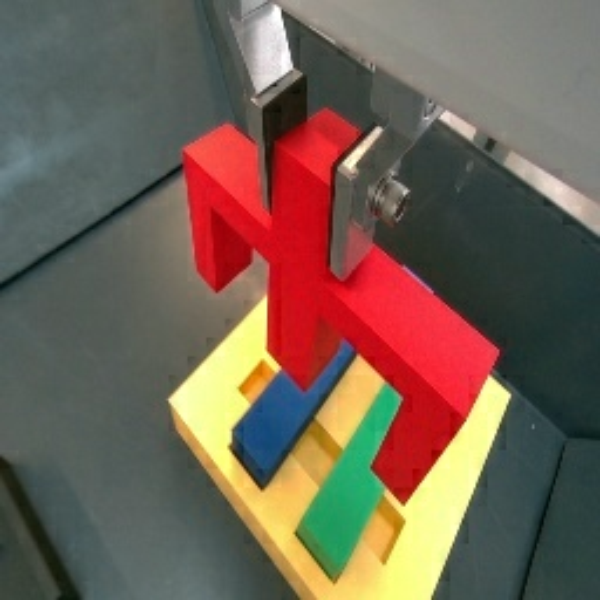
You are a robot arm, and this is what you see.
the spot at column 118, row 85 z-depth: 47 cm
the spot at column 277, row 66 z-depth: 13 cm
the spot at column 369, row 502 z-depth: 27 cm
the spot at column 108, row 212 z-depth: 46 cm
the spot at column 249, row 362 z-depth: 34 cm
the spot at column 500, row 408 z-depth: 35 cm
